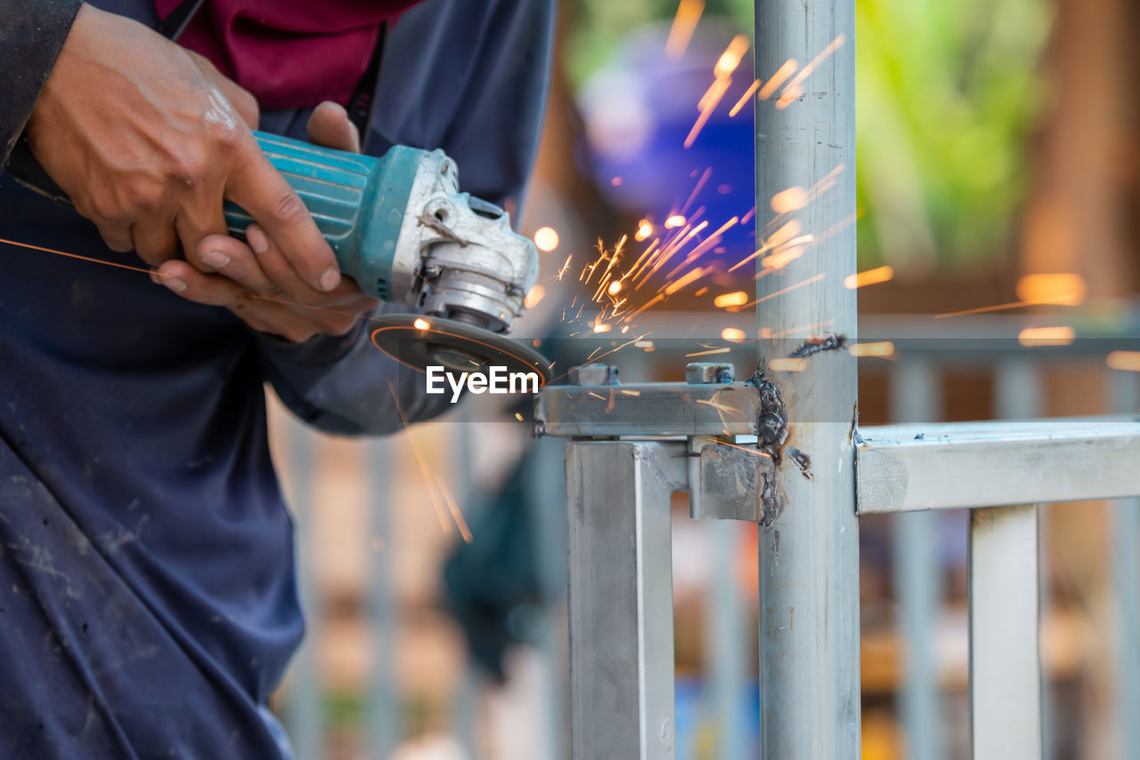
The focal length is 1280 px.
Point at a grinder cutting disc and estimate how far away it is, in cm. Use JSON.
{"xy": [452, 346], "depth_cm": 64.2}
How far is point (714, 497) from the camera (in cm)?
59.0
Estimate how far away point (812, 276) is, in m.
0.578
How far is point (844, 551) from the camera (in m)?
0.580
